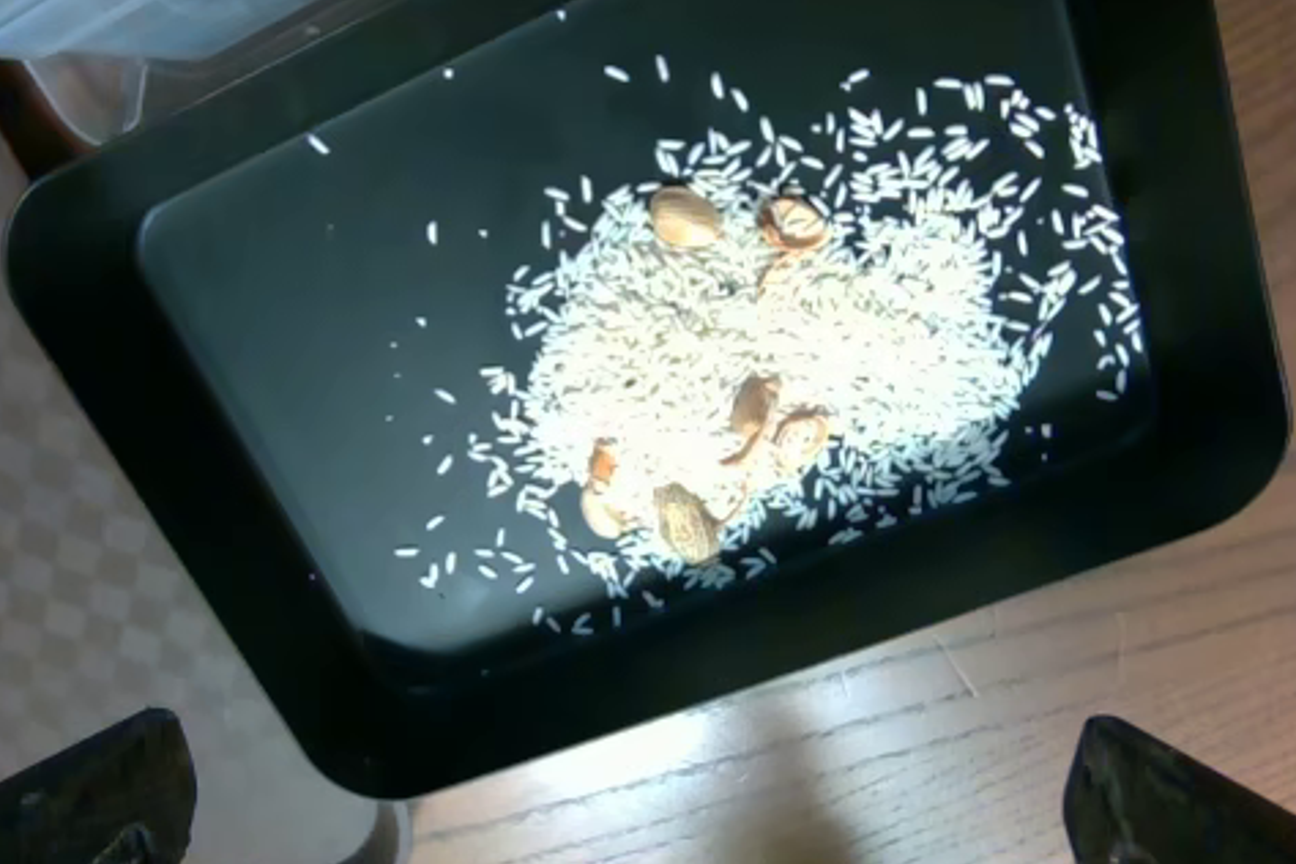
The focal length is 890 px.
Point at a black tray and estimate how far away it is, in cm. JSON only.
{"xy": [209, 304], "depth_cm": 24.7}
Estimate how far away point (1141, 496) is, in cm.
23.8
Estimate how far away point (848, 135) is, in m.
0.226
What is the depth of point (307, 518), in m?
0.269
